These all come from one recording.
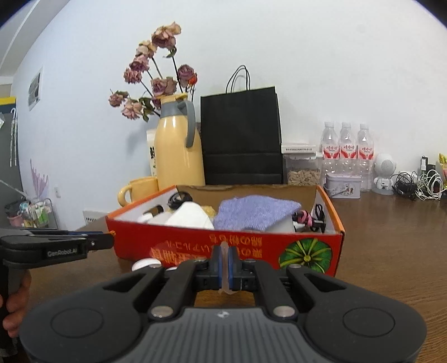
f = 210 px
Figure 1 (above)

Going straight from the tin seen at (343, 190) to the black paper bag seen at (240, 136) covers 34 centimeters.
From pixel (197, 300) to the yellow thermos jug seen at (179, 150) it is 41 centimeters.
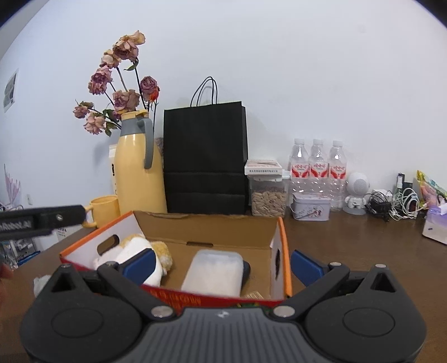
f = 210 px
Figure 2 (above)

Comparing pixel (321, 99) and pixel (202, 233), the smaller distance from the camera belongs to pixel (202, 233).
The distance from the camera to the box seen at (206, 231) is 42 centimeters.
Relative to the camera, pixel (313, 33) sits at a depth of 48 centimeters.
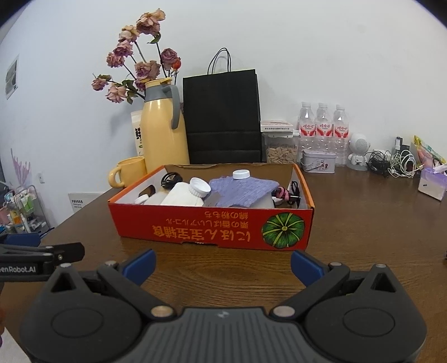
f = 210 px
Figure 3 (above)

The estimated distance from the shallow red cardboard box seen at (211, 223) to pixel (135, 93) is 60 centimeters.
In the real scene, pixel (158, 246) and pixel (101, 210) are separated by 26 centimeters, point to point.
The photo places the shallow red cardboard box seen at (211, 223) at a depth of 29 centimeters.
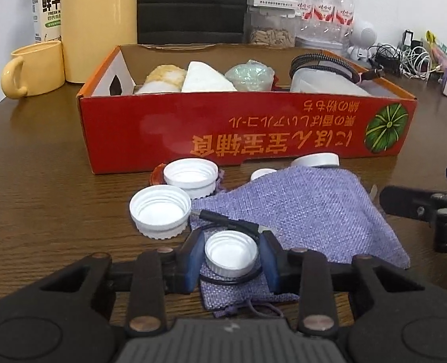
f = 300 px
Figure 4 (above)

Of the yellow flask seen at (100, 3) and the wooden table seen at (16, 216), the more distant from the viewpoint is the yellow flask.
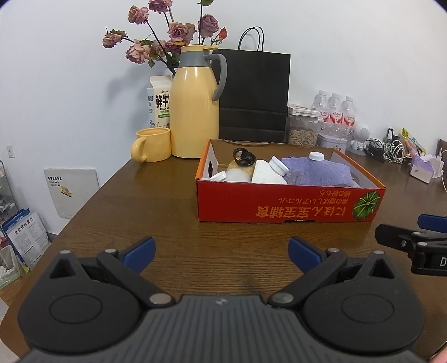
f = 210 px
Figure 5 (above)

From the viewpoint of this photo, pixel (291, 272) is 23 centimeters away.
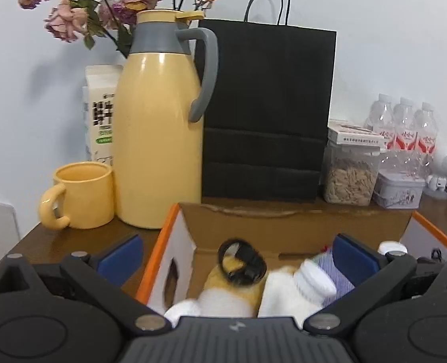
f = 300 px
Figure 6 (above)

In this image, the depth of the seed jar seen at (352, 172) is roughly 52 centimeters.
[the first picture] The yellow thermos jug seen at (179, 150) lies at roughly 53 centimeters from the camera.
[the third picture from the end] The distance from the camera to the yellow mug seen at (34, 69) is 38 centimeters.
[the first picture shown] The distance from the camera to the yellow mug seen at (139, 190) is 57 centimeters.
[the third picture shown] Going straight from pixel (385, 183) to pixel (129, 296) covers 70 centimeters.
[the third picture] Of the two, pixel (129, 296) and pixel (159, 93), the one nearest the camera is pixel (129, 296).
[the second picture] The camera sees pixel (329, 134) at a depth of 59 centimeters.
